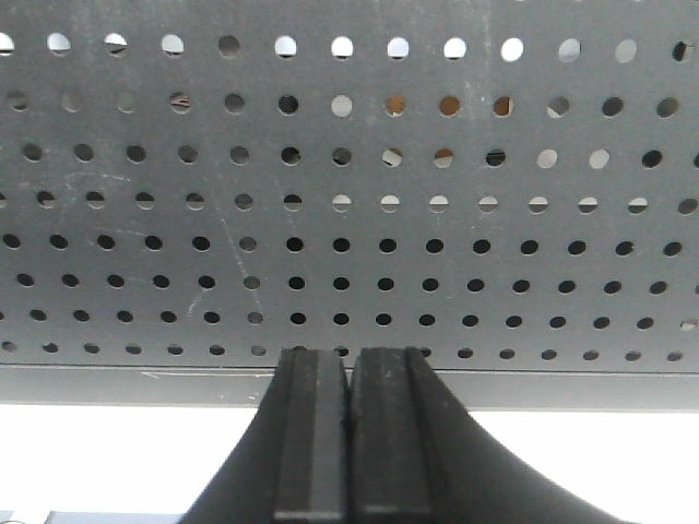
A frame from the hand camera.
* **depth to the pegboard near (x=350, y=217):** 18.2 centimetres.
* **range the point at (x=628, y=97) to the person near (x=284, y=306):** No person in this image.
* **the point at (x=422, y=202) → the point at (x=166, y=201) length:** 8.5 centimetres.
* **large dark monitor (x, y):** Can't see any large dark monitor.
